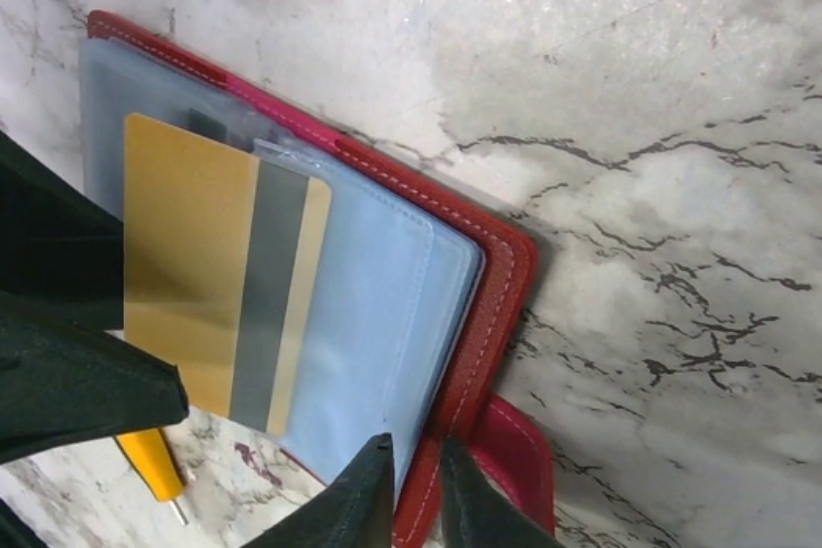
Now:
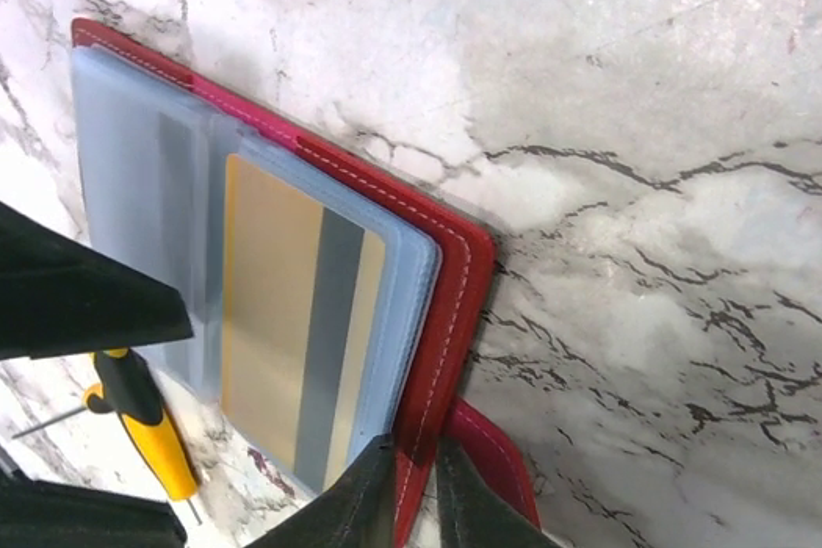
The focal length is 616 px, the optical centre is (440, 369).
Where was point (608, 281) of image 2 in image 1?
[570, 253]
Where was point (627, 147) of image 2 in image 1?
[582, 134]
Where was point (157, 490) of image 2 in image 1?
[143, 494]
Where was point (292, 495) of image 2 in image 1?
[279, 485]
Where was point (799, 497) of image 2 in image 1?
[745, 435]
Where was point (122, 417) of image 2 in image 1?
hidden
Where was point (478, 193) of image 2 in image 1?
[452, 181]
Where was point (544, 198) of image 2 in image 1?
[511, 182]
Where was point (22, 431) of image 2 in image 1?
out of view
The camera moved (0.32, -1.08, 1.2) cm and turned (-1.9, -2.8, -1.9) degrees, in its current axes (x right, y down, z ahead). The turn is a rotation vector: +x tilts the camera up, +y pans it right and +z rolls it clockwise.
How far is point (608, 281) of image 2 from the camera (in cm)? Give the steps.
Same point in image 1: (570, 253)
Lens distortion: small
Without the rotation = (570, 253) rotated by (1.9, 2.8, 1.9) degrees = (607, 235)
Shift in y = 235 - 281 = -46 px
Pixels from centre = 235 - 369 = -134 px
Depth = (focal length · move down - pixels from centre · move ahead) / shift = (616 · (-1.08) - (-134) · 1.2) / (-46) = (-665.28 - (-160.8)) / (-46) = -504.48 / (-46) = 11.0 cm
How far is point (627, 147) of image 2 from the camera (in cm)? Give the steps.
Same point in image 1: (582, 134)
Lens distortion: small
Without the rotation = (582, 134) rotated by (1.9, 2.8, 1.9) degrees = (625, 113)
Shift in y = 113 - 147 = -34 px
Pixels from centre = 113 - 369 = -256 px
Depth = (focal length · move down - pixels from centre · move ahead) / shift = (616 · (-1.08) - (-256) · 1.2) / (-34) = (-665.28 - (-307.2)) / (-34) = -358.08 / (-34) = 10.5 cm
